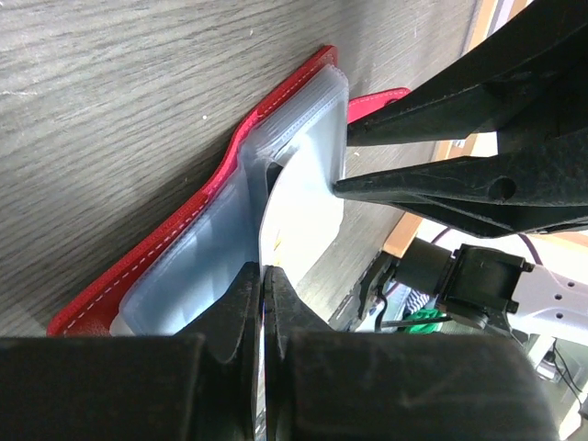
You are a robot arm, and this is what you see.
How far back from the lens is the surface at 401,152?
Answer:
Its depth is about 37.4 cm.
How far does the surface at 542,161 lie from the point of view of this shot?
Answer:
Approximately 12.9 cm.
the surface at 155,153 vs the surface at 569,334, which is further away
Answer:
Farther: the surface at 569,334
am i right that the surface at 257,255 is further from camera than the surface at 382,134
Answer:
no
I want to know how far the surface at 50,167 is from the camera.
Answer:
8.7 cm.
